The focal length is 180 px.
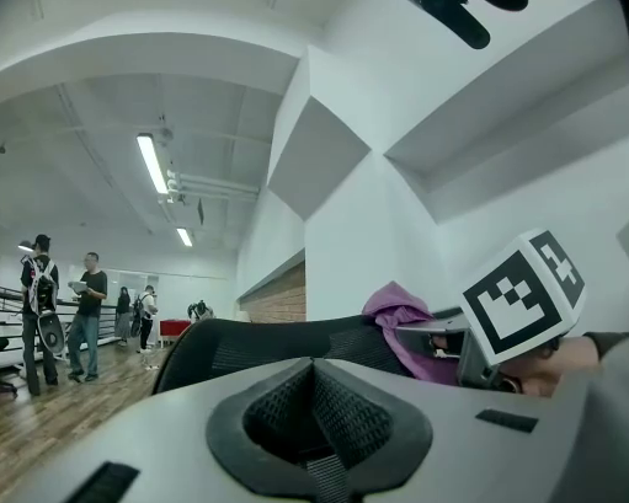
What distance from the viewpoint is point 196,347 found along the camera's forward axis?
0.147m

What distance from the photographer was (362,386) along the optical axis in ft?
0.230

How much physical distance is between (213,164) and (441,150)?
116.11 inches

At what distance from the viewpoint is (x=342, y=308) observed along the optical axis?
46.6 cm

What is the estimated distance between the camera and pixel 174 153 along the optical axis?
2.163 metres

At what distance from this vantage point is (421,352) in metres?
0.178

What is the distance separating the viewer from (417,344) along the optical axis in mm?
182

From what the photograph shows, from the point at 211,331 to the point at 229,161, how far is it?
2.905m

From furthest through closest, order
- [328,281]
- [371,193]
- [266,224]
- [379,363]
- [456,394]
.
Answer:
[266,224] → [328,281] → [371,193] → [379,363] → [456,394]

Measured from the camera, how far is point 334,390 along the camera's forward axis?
7.7 cm

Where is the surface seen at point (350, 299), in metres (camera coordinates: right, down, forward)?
(0.088, 0.118, 0.442)

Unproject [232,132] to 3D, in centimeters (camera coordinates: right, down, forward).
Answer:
(-99.1, -148.4, 199.5)

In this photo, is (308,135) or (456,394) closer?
(456,394)

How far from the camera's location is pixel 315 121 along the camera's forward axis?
438mm

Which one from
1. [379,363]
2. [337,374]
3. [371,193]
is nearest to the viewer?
[337,374]

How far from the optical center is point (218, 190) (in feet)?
8.316

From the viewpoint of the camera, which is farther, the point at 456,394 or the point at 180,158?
the point at 180,158

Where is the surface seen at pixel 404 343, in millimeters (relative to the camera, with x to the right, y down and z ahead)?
(114, 114, 203)

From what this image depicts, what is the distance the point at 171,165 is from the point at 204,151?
674mm

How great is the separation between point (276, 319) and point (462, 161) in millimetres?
1719

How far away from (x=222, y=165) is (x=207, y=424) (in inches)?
122.54

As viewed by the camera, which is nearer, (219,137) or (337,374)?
(337,374)

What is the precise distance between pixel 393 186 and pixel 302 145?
0.958 feet
